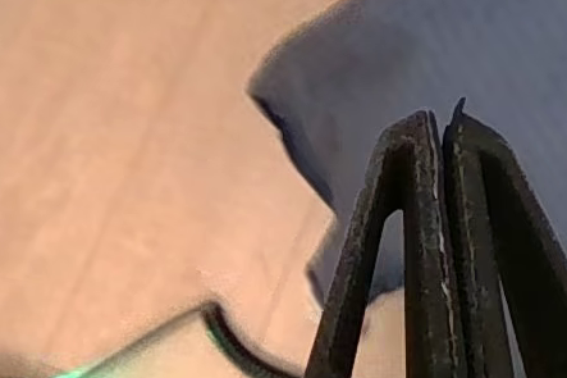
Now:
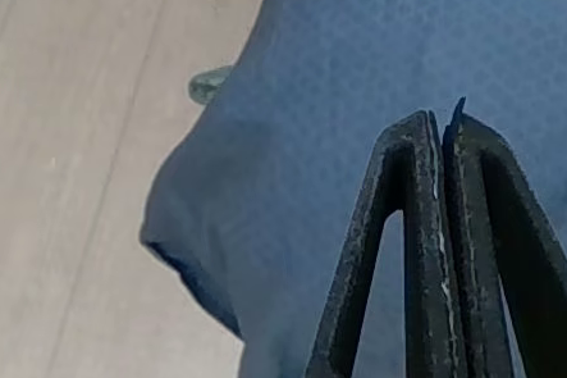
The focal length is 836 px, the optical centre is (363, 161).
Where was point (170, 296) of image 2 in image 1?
[254, 126]
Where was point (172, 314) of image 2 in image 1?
[252, 143]
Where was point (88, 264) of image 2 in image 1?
[181, 78]
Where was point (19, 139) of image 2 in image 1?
out of view
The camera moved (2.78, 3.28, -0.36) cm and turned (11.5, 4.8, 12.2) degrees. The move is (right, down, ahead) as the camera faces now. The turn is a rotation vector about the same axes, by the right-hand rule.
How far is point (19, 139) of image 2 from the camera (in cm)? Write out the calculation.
In image 1: out of view, so can't triangulate
Depth by eye ≈ 105.7 cm
